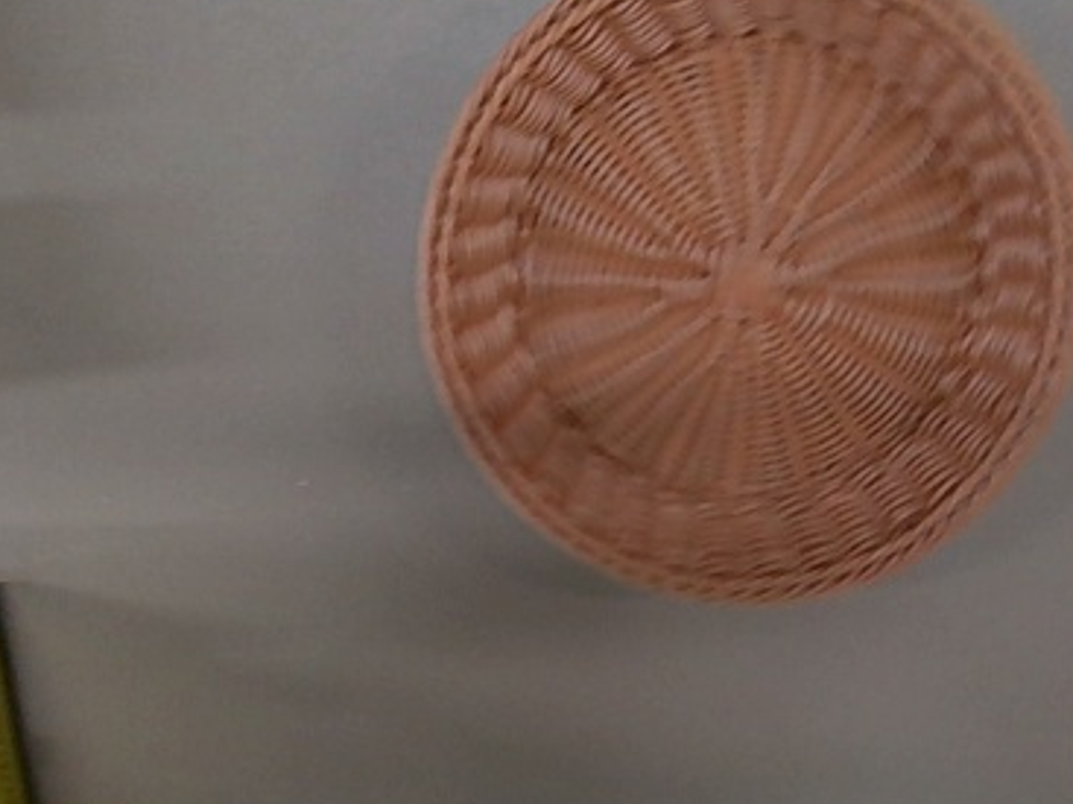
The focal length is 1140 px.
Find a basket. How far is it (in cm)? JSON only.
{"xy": [752, 258], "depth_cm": 53.9}
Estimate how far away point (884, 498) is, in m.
0.547
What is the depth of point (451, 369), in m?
0.509
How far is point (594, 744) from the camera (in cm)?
62.2
